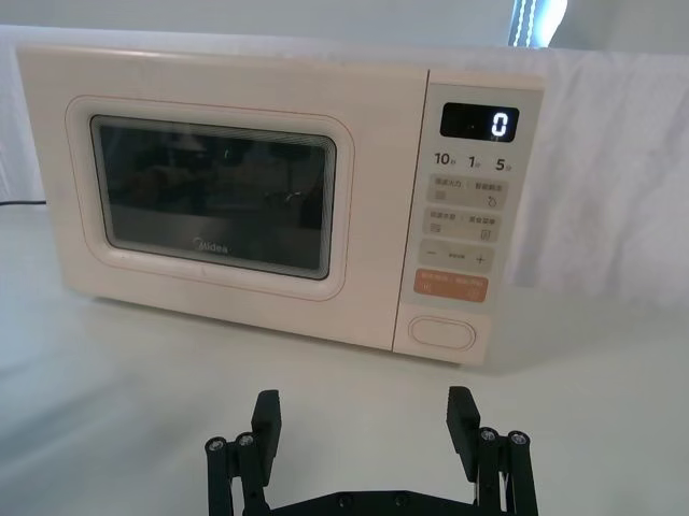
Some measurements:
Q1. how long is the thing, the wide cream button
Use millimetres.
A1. 59

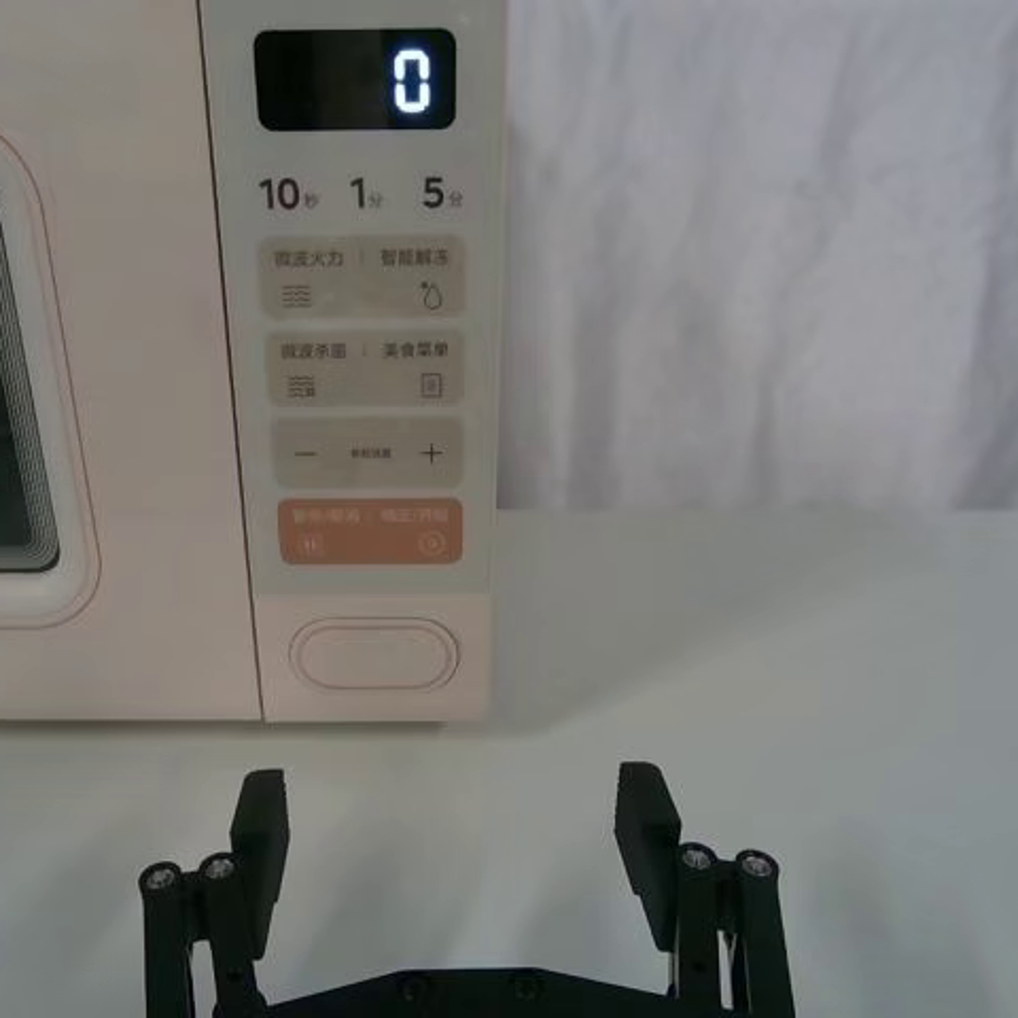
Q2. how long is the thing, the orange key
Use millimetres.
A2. 59

